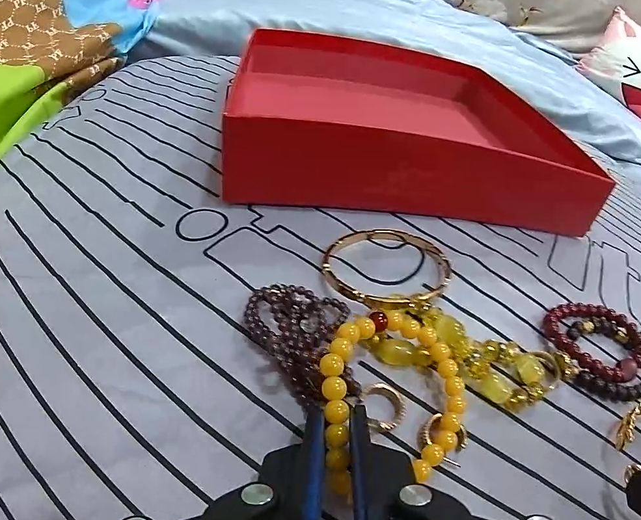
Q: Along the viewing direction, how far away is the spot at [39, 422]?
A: Looks like 4.1 inches.
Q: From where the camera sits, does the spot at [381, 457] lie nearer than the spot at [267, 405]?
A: yes
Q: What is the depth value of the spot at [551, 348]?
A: Approximately 6.5 inches.
